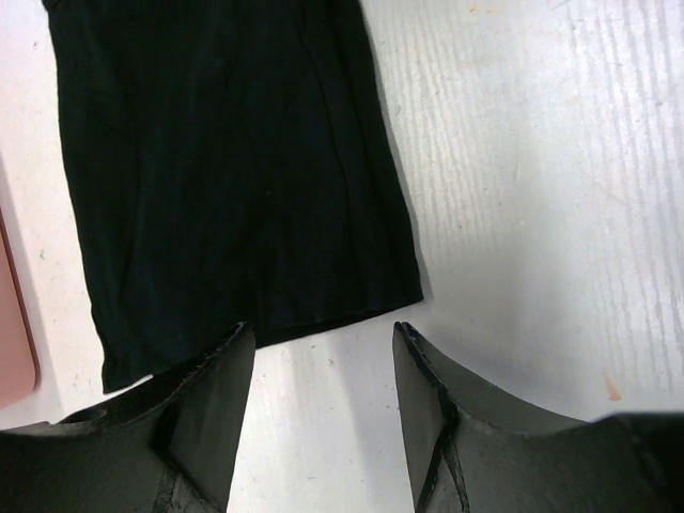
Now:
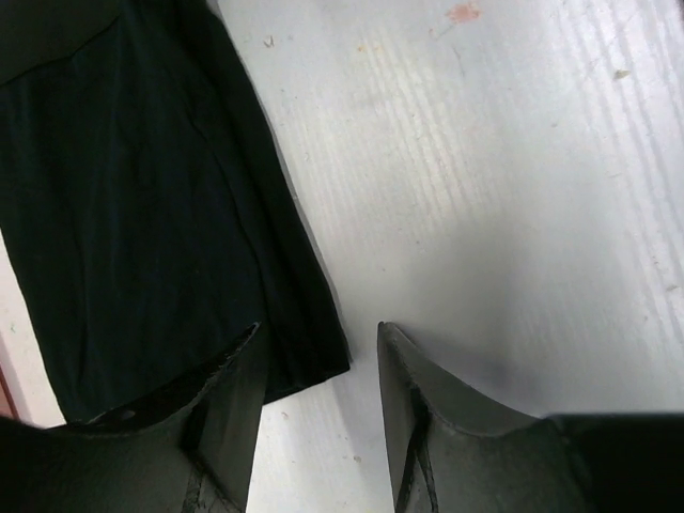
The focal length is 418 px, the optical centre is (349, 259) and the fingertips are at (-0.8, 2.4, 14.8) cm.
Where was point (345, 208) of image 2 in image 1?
[434, 161]
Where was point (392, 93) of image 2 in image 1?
[498, 57]
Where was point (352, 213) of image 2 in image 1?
[440, 166]
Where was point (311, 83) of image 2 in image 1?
[418, 37]
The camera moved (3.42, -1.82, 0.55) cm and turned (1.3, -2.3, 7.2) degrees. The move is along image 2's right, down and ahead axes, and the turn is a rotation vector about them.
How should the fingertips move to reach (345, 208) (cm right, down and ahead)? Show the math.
Same point in image 1: (434, 161)
Lens distortion: small
Without the rotation = (434, 161) rotated by (-1.3, 2.3, -7.2) degrees = (439, 159)
Parallax in x = 439 - 345 = 94 px
Pixels from centre = 439 - 349 = 90 px
Depth = (focal length * move right - pixels from centre * move ahead) / parallax = (418 * 3.42 - 90 * 0.55) / 94 = (1429.56 - 49.5) / 94 = 1380.06 / 94 = 14.7 cm
Right of the camera = (x - centre x) * depth / focal length = (345 - 349) * 14.7 / 418 = -0.1 cm
Down from the camera = (y - centre y) * depth / focal length = (208 - 259) * 14.7 / 418 = -1.8 cm
From the fingertips = (right, down, depth) - fingertips = (-0.1, -1.8, 14.7) - (-0.8, 2.4, 14.8) = (0.7, -4.2, -0.1) cm
Between the fingers? no
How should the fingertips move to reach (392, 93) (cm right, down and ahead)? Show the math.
Same point in image 1: (498, 57)
Lens distortion: small
Without the rotation = (498, 57) rotated by (-1.3, 2.3, -7.2) degrees = (489, 48)
Parallax in x = 489 - 392 = 97 px
Pixels from centre = 489 - 349 = 140 px
Depth = (focal length * move right - pixels from centre * move ahead) / parallax = (418 * 3.42 - 140 * 0.55) / 97 = (1429.56 - 77) / 97 = 1352.56 / 97 = 13.9 cm
Right of the camera = (x - centre x) * depth / focal length = (392 - 349) * 13.9 / 418 = 1.4 cm
Down from the camera = (y - centre y) * depth / focal length = (93 - 259) * 13.9 / 418 = -5.5 cm
From the fingertips = (right, down, depth) - fingertips = (1.4, -5.5, 13.9) - (-0.8, 2.4, 14.8) = (2.2, -7.9, -0.9) cm
Between the fingers? no
